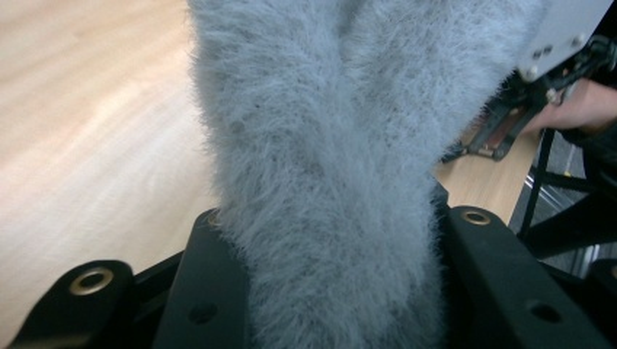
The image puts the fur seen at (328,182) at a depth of 65 millimetres.
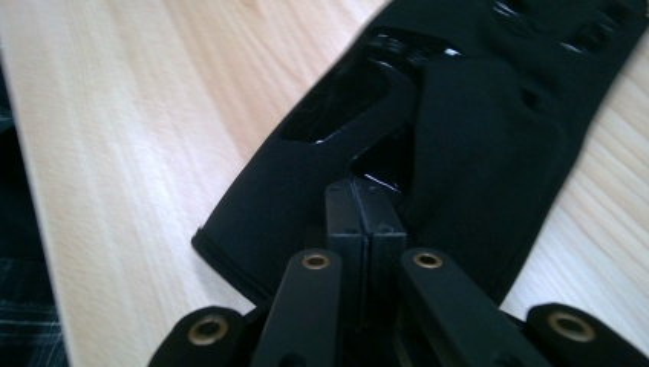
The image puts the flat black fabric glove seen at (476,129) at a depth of 112 millimetres.
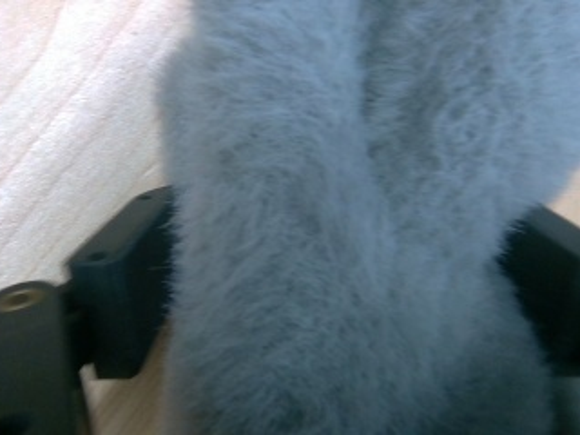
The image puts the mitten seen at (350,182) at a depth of 88 millimetres.
